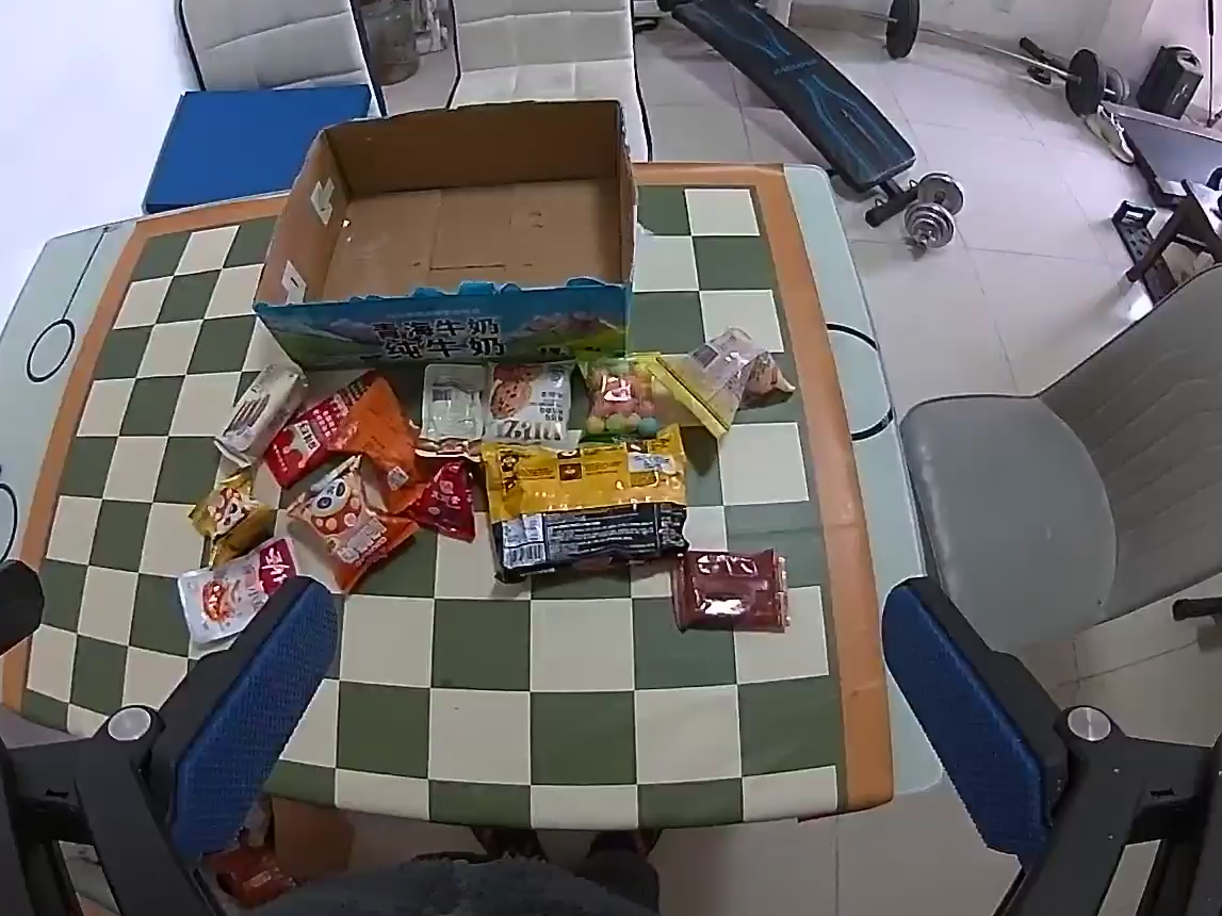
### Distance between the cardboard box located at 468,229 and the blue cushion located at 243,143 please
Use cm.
74.0

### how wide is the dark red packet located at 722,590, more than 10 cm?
no

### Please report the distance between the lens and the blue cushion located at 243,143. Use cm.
106.4

